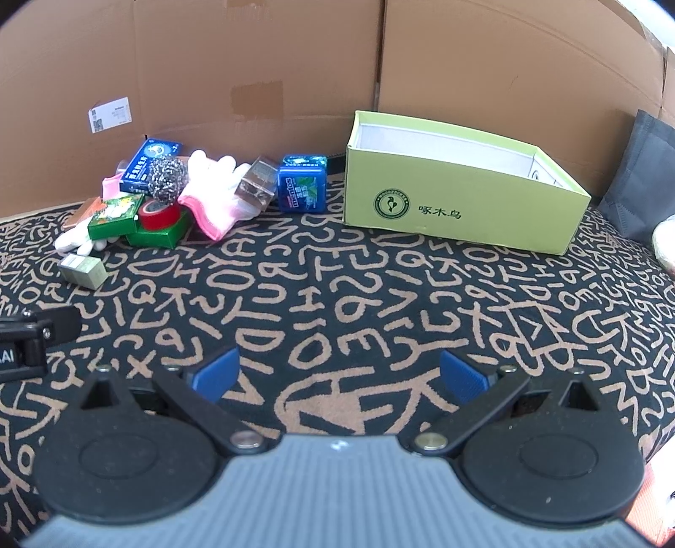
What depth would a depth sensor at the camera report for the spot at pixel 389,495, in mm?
41 millimeters
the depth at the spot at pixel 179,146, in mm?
376 millimeters
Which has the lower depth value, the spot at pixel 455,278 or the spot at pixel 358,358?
The spot at pixel 358,358
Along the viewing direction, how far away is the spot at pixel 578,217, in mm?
279 millimeters
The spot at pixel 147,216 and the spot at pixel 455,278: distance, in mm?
307 millimeters
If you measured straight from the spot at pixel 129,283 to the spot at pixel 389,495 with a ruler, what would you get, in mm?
290 millimeters
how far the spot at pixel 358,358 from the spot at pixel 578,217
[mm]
298 millimeters
